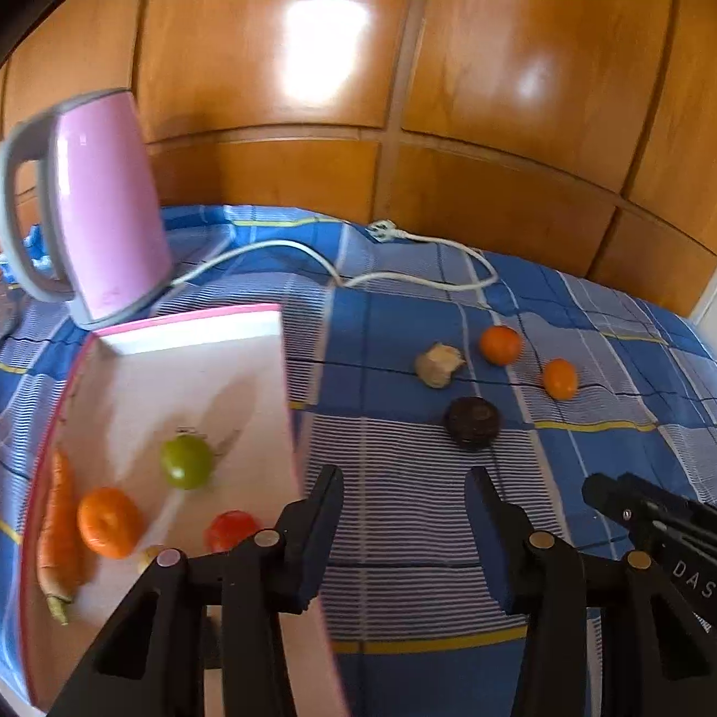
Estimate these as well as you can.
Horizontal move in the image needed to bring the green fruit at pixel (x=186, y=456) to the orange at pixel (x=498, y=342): right.
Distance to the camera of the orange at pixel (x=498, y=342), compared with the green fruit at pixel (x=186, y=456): farther.
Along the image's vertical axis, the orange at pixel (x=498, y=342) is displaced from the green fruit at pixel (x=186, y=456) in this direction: up.
